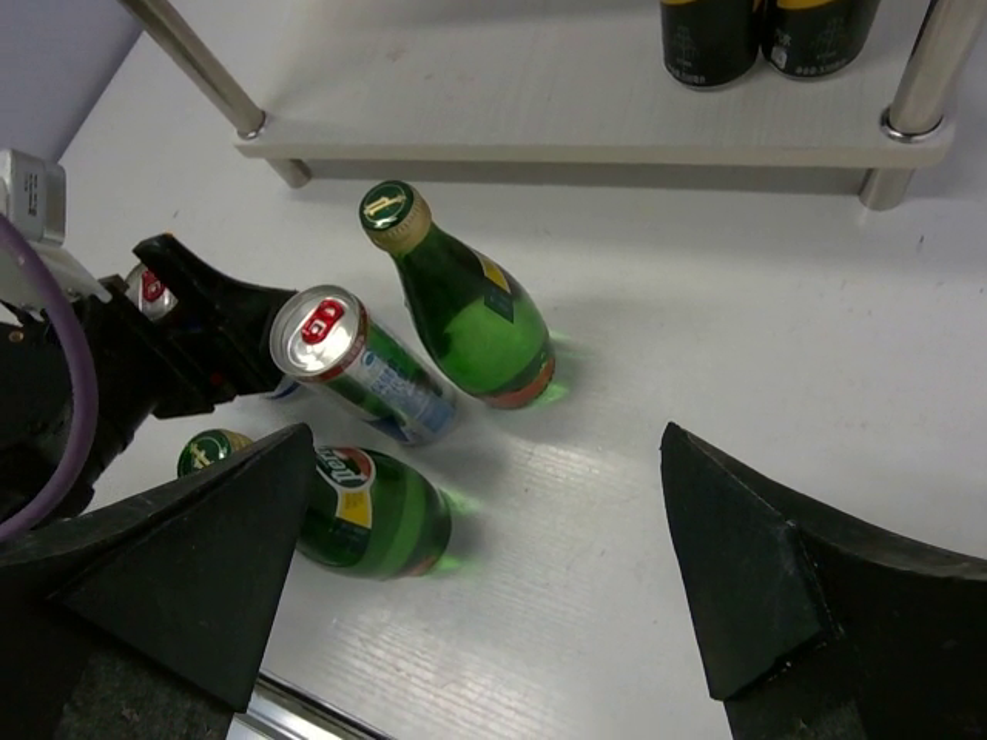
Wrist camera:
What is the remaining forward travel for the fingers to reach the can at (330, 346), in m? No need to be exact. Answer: Looks like 0.12 meters.
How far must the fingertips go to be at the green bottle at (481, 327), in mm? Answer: Around 159 millimeters to the green bottle at (481, 327).
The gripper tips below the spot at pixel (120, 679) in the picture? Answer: No.
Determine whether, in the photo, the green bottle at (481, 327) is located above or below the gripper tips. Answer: In the photo, the green bottle at (481, 327) is above the gripper tips.
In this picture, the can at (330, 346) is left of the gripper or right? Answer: Left!
